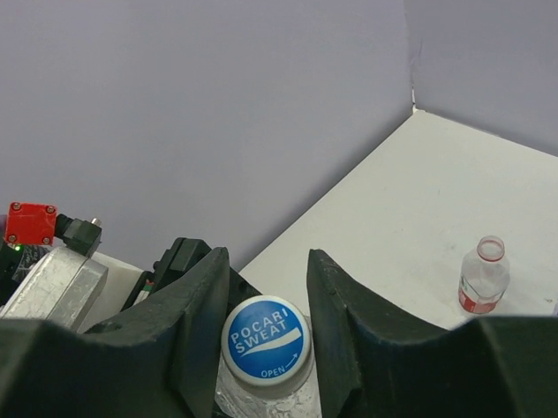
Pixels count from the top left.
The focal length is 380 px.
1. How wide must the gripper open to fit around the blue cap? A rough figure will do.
3 cm
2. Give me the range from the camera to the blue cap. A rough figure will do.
12 cm
